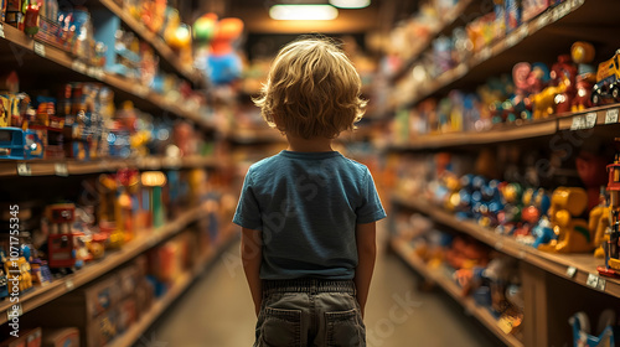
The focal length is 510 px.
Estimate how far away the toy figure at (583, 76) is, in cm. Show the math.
Edge pixels: (582, 41), (582, 110)
Physical span ≈ 23.8 cm
Apparent span = 110 - 41 = 69 px
Distance = focal length × physical span / apparent span = 510 × 23.8 / 69 = 175.9 cm
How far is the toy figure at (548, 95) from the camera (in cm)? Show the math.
Edge pixels: (532, 108), (570, 87)
Physical span ≈ 16.6 cm
Apparent span = √((570 - 532)² + (108 - 87)²) = 43 px
Distance = focal length × physical span / apparent span = 510 × 16.6 / 43 = 196.9 cm
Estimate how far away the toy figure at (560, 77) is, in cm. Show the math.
Edge pixels: (563, 54), (563, 113)
Physical span ≈ 21.4 cm
Apparent span = 113 - 54 = 59 px
Distance = focal length × physical span / apparent span = 510 × 21.4 / 59 = 185.0 cm
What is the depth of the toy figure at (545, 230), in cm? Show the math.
Edge pixels: (540, 219), (549, 242)
Physical span ≈ 9.4 cm
Apparent span = √((549 - 540)² + (242 - 219)²) = 25 px
Distance = focal length × physical span / apparent span = 510 × 9.4 / 25 = 191.8 cm
